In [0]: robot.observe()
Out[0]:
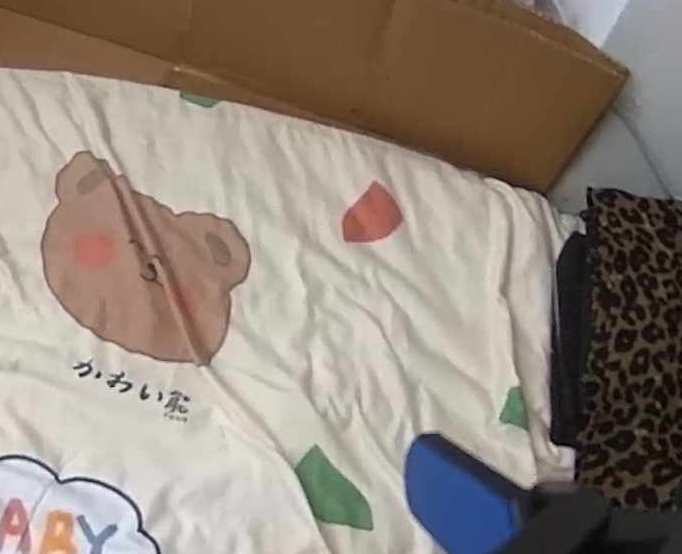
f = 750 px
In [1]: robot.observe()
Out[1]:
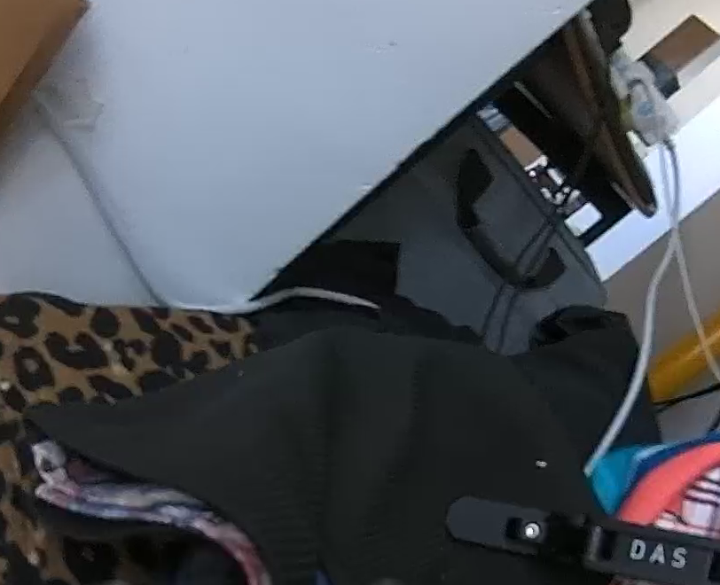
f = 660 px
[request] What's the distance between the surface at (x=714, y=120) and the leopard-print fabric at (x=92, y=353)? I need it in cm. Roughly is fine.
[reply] 207 cm.
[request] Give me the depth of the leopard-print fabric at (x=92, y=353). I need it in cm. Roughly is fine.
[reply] 27 cm.
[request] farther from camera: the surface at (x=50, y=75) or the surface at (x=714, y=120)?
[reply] The surface at (x=714, y=120).
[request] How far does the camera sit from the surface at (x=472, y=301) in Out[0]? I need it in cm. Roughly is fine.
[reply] 72 cm.
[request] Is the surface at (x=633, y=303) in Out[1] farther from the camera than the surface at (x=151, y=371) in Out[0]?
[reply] Yes.
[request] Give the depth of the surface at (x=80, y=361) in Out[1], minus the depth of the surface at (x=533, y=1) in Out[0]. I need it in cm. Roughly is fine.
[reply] -44 cm.
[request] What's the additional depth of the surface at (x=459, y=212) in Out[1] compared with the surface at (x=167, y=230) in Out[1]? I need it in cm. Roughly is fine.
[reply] 30 cm.
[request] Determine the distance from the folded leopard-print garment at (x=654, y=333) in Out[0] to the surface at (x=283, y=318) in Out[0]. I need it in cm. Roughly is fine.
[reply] 36 cm.
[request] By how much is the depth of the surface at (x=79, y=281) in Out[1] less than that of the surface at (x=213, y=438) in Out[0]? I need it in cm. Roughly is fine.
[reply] 24 cm.
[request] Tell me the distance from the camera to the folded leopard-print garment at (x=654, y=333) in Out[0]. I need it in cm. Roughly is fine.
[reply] 66 cm.
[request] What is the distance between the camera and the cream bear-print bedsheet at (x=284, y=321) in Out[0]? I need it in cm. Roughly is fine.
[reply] 65 cm.
